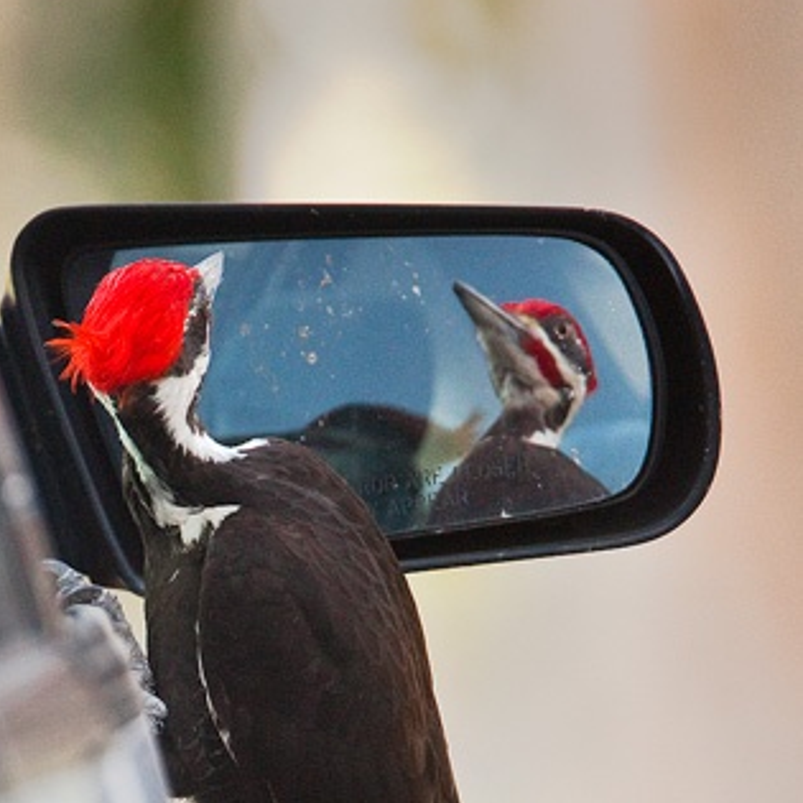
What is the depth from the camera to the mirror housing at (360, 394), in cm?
598.0
